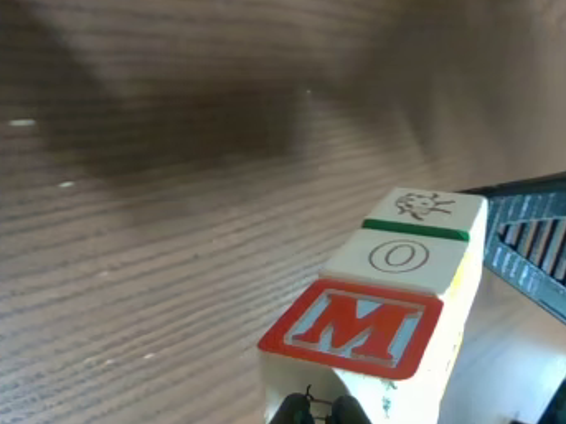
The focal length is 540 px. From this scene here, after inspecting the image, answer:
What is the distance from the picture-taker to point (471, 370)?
40.6 cm

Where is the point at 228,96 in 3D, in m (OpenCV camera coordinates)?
(-0.017, -0.037, 0.176)

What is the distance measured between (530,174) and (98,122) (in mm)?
406

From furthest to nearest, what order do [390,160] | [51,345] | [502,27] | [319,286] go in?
[502,27]
[390,160]
[51,345]
[319,286]

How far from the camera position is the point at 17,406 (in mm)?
136

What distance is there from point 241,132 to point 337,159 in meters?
0.058

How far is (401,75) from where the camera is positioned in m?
0.259

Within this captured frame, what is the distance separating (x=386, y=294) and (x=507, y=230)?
3.10 inches

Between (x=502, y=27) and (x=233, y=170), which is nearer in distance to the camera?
(x=233, y=170)

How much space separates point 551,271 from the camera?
16.9 centimetres

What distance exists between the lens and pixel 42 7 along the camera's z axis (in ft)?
0.423

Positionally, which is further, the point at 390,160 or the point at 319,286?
the point at 390,160

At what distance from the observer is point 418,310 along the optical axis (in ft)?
0.335

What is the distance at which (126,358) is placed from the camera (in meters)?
0.159

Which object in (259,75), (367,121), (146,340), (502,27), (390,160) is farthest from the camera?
(502,27)

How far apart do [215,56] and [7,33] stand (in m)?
0.061

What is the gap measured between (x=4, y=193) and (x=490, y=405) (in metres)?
0.460

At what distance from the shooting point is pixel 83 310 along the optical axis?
0.147m

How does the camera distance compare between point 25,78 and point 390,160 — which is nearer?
point 25,78

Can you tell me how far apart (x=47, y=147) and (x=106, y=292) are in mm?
43

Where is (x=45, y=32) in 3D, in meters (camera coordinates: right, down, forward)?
(-0.055, -0.042, 0.130)

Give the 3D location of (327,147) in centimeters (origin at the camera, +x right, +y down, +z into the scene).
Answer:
(1.9, -2.6, 22.1)

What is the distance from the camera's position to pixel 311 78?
8.12 inches
